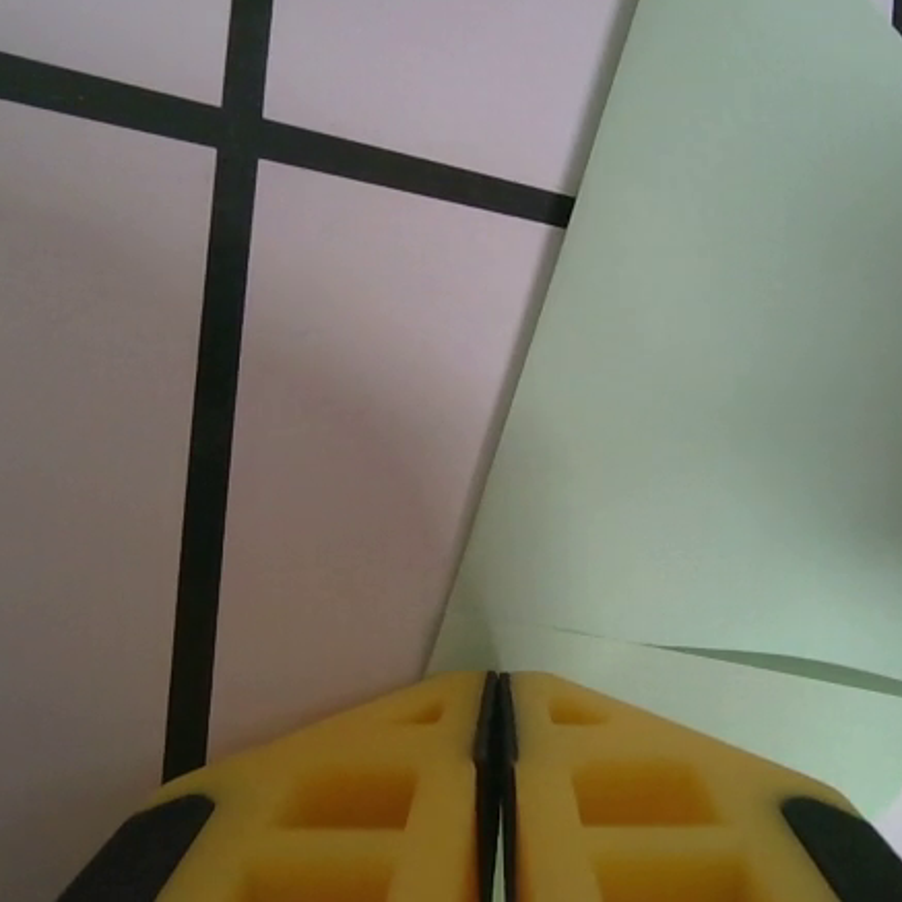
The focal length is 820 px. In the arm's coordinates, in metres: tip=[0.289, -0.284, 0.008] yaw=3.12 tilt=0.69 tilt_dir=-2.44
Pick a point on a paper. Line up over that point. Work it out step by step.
Paper: pixel (756, 428)
Spot straight below the gripper: (491, 706)
Gap right in the image ≈ 0.041 m
Gap up in the image ≈ 0.032 m
Image right, in the arm's axes = (cos(yaw), sin(yaw)) = (cos(3.12), sin(3.12)) = (-1.000, 0.022)
Image up, in the arm's axes = (-sin(yaw), cos(yaw)) = (-0.022, -1.000)
Move = gap right × image right + gap up × image up = 0.041 × (-1.000, 0.022) + 0.032 × (-0.022, -1.000) = (-0.042, -0.031) m
Target = tip + move = (0.289, -0.284) + (-0.042, -0.031) = (0.247, -0.315) m
Distance to move = √((-0.042)² + (-0.031)²) = 0.052 m
Lined up before the move (within 0.02 m)? 0.052 ≥ 0.02, so no
